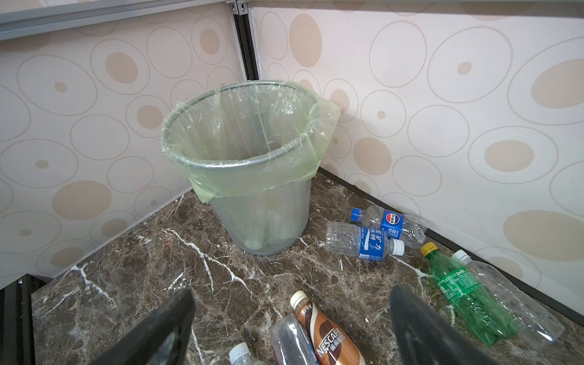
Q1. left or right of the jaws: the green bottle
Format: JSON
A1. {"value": "right"}

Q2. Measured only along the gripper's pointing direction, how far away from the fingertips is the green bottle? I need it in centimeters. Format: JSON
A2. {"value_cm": 16.4}

